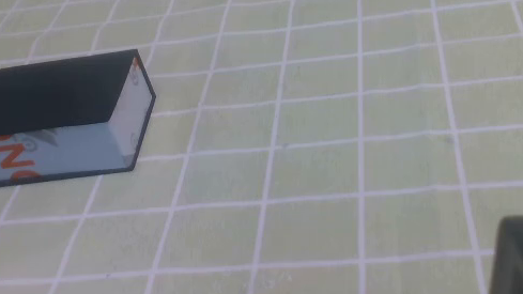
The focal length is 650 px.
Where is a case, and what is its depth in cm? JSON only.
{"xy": [54, 119], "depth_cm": 34.4}
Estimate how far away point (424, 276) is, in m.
0.285
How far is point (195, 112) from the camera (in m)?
0.405
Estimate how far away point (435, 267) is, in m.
0.287
